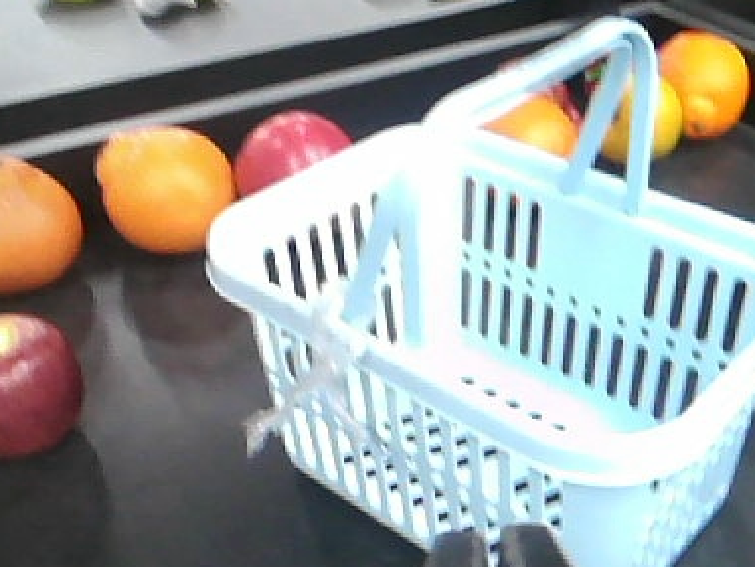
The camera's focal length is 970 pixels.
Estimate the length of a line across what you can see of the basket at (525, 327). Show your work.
True size ≈ 29.2 cm
Edges: (387, 131), (681, 550)
Apparent size = √((681 - 387)² + (550 - 131)²) = 512 px
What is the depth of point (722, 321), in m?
0.52
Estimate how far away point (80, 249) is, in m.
0.77
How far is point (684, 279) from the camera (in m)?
0.55
